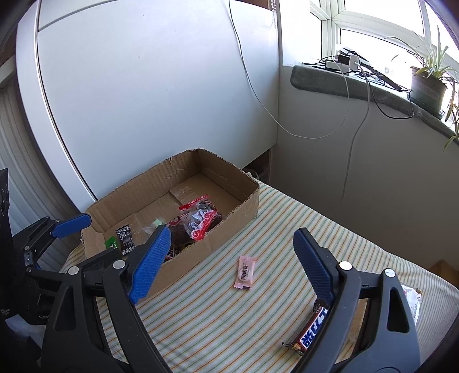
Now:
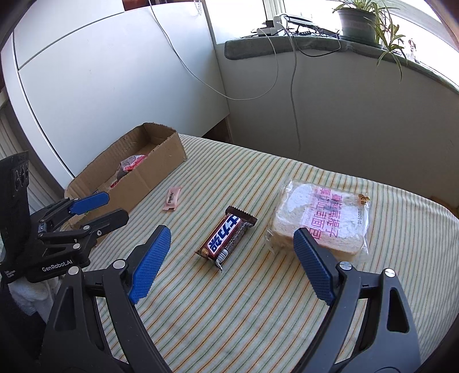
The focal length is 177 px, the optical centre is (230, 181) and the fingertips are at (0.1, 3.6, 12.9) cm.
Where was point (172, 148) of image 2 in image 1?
[250, 208]
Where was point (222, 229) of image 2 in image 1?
[314, 324]
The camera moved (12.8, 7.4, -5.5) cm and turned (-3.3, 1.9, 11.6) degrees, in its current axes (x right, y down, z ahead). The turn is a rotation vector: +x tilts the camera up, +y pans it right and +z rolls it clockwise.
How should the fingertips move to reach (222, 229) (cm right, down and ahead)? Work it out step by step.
In image 1: (314, 324)
Lens distortion: too large to triangulate
Depth by eye ≈ 19.7 cm
Right of the camera ≈ -0.9 cm
Down from the camera ≈ 5.5 cm
Offset = (right, down, depth) - fingertips = (-0.9, 5.5, 19.7) - (0.1, 3.6, 12.9) = (-1.0, 1.9, 6.8) cm
Between the fingers? no
